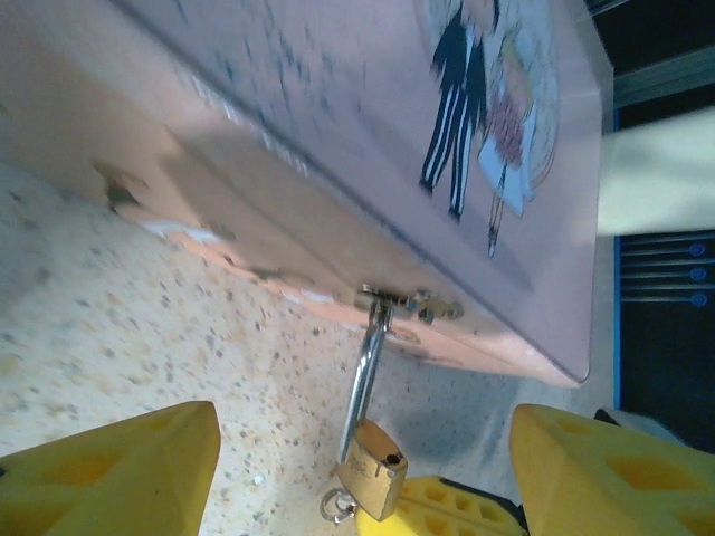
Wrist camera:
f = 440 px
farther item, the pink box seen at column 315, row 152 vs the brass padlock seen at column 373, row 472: the brass padlock
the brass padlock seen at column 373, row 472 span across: 21 mm
